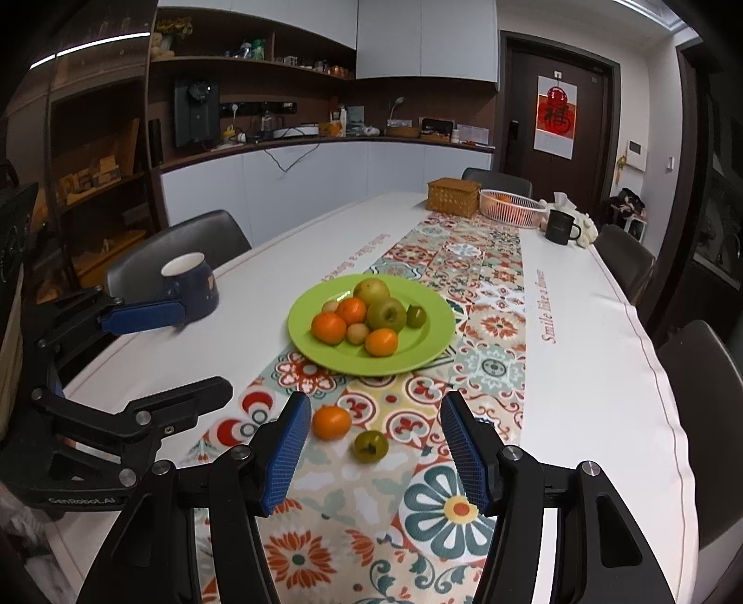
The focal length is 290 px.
Q1. If someone behind the camera can't find the orange at <380, 343>, should I say check to the right or left of the dark blue mug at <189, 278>? Return JSON.
A1. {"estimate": "right"}

Q2. Which half of the photo, left or right, would you crop off to keep the dark blue mug? Return JSON.
A2. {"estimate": "right"}

Q3. Suppose the dark blue mug exactly fills one box and the green apple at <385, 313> exactly fills another. Which box holds the dark blue mug, the smaller box or the bigger box? Return JSON.
A3. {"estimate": "the bigger box"}

Q4. If a gripper carried one of them right in front of its camera, which would leave less of the scene visible, the green apple or the dark blue mug? Return JSON.
A4. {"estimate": "the dark blue mug"}

Q5. If the camera panned right, would the pink basket at <522, 213>'s distance from the centre of the view grow? Return JSON.
A5. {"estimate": "no"}

